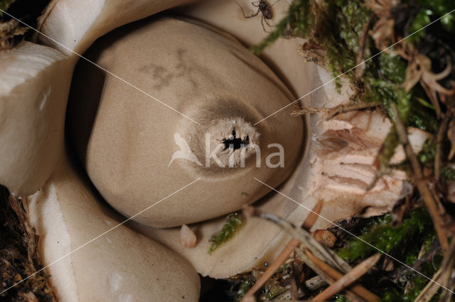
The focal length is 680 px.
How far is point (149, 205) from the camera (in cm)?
8.1
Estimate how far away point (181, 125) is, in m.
0.073
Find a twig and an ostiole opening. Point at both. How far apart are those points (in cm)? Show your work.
Twig: pixel (420, 178), depth ≈ 6.3 cm
Ostiole opening: pixel (231, 143), depth ≈ 7.3 cm
Offset across the image ≈ 1.8 cm
Depth offset = 7.3 − 6.3 = 1.0 cm
Total distance = √(offset across the image² + depth offset²) = √(1.8² + 1.0²) = 2.1 cm
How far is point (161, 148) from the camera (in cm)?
7.5
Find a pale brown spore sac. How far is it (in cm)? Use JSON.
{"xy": [171, 139], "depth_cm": 7.4}
